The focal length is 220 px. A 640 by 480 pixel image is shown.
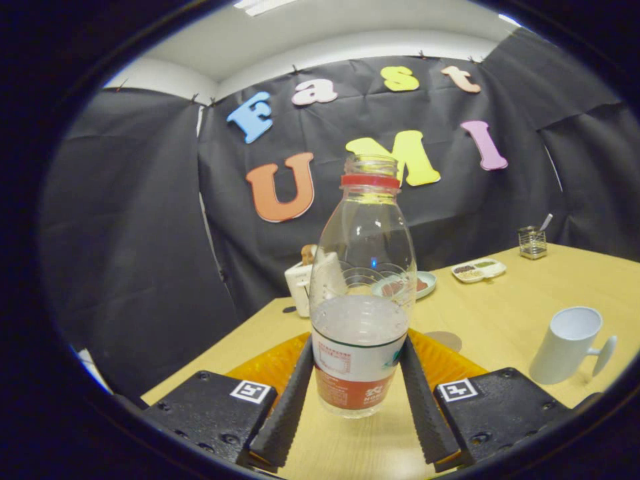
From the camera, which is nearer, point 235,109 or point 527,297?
point 527,297

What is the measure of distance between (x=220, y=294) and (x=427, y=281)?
82.2 cm

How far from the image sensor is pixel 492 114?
66.6cm

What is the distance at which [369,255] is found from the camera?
0.330ft

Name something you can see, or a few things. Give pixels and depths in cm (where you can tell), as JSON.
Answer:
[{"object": "white cup", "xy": [568, 345]}, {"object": "orange coaster", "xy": [449, 363], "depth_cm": 8.1}, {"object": "clear bottle", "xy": [363, 293]}, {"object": "tabletop", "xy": [509, 313], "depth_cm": 28.9}]

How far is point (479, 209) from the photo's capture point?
71.2 cm

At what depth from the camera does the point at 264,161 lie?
930 millimetres

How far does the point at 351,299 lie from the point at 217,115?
58.11 inches

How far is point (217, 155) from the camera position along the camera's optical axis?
96.0 centimetres

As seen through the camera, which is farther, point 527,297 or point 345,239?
point 527,297

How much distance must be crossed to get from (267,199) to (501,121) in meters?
1.27

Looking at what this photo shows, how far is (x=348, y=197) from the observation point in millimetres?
112

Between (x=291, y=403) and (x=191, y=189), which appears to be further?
(x=191, y=189)

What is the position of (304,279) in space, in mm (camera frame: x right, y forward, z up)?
(-43, 572, -118)

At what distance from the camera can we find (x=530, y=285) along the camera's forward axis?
1.108 feet

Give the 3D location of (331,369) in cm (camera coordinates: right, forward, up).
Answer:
(0.4, 10.7, -8.7)

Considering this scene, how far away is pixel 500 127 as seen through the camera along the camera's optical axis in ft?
2.17

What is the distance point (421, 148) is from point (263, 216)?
748mm
